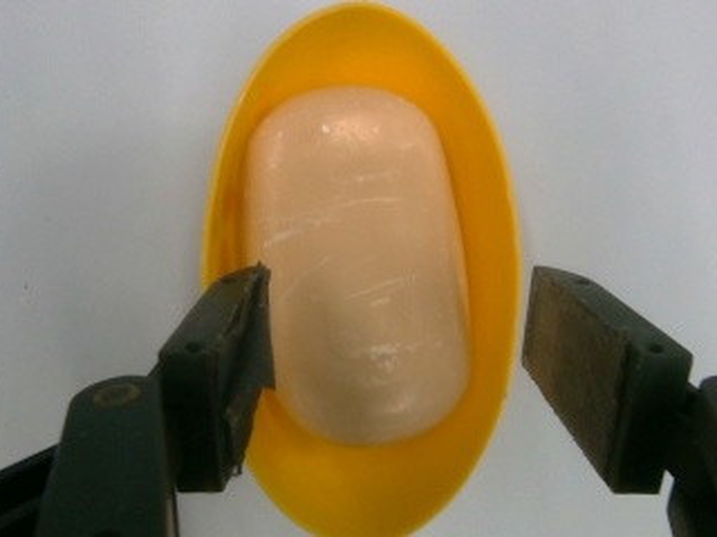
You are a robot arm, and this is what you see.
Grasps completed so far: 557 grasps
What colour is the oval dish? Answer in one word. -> Yellow
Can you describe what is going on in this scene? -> A pale peach bar that looks like soap sits in a yellow oval dish on a plain, light surface. Two dark gripper fingers reach in from the lower left and right, with one overlapping the dish's left edge and the other just off its right side.
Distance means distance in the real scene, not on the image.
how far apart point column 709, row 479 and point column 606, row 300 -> Approximately 3.1 cm.
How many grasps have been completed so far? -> 557 grasps
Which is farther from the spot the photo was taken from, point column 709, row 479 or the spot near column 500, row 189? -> The spot near column 500, row 189.
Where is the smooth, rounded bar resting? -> In the oval dish
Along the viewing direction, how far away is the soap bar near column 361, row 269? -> Approximately 12.8 cm.
